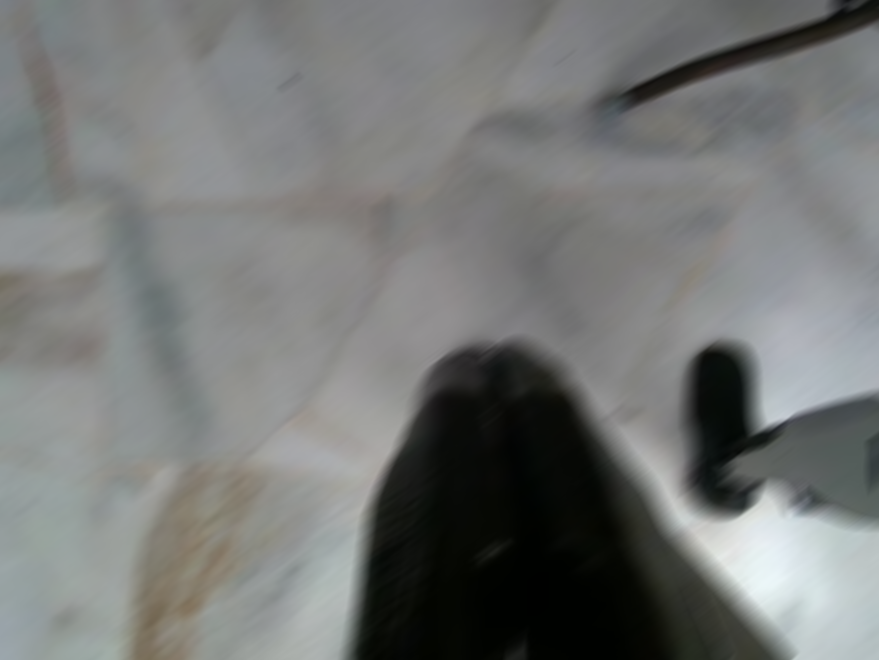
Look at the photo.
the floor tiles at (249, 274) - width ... 0.30m.
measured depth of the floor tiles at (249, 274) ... 0.69m.
